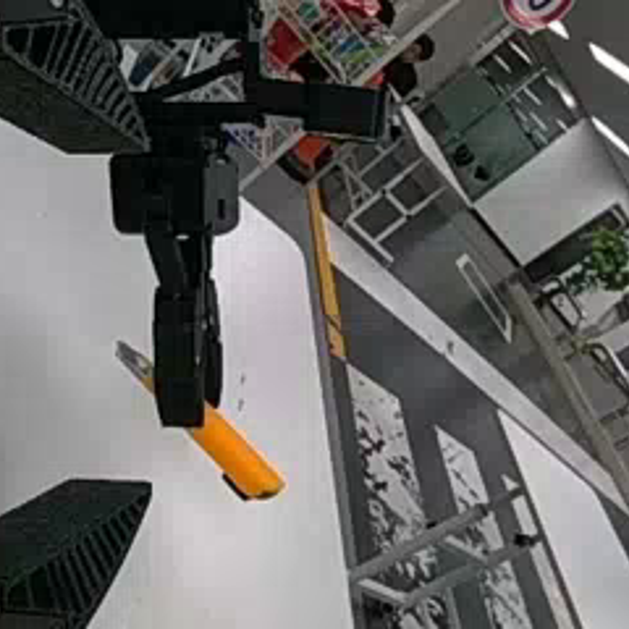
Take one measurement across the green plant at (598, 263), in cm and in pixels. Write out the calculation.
Actual span ≈ 80.8 cm
Edges: (598, 229), (598, 289)
Span in pixels = 289 - 229 = 60 px
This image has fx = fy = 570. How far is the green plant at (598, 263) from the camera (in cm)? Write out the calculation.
Distance = focal length · actual span / span in pixels = 570 · 80.8 / 60 = 767.6 cm
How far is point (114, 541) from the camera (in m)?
0.155
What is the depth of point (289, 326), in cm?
78.2
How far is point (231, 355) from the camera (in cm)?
63.6
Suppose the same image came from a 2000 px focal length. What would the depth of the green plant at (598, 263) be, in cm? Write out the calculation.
Distance = focal length · actual span / span in pixels = 2000 · 80.8 / 60 = 2693.3 cm
